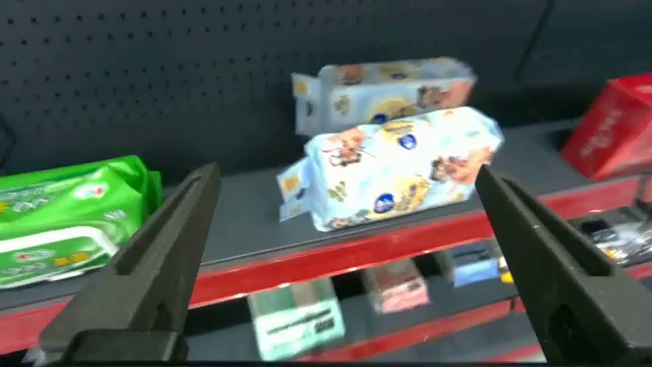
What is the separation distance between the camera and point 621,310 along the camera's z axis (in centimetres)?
7.1

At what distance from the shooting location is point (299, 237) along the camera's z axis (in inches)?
15.48

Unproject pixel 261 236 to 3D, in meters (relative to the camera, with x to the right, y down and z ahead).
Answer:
(-0.075, 0.054, 0.391)

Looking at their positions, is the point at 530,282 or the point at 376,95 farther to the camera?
the point at 376,95

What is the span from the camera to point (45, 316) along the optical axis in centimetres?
32.8

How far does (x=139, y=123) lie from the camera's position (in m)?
0.52

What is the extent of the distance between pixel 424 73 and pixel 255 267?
339mm

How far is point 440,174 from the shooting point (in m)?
0.37

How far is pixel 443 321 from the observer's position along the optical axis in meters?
0.73

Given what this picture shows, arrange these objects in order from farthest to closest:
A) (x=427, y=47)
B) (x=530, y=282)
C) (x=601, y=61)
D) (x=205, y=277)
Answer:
(x=601, y=61) > (x=427, y=47) > (x=205, y=277) > (x=530, y=282)

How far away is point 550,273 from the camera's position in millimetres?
88

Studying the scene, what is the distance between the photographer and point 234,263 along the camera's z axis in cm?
36.6

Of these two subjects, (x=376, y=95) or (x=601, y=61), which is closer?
(x=376, y=95)

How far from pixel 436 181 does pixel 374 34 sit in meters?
0.28

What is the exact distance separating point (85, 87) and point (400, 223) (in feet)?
1.53

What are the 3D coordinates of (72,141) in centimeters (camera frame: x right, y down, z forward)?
(-37.7, -7.3, 49.4)

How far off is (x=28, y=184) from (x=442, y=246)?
449mm

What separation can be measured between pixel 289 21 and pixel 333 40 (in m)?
0.07

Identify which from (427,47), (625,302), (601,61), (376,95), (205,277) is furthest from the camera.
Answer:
(601,61)

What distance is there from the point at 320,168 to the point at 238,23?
0.27 meters

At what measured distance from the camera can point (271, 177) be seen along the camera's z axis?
457mm

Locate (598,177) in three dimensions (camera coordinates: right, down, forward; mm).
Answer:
(374, -17, 457)

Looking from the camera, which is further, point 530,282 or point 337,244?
point 337,244
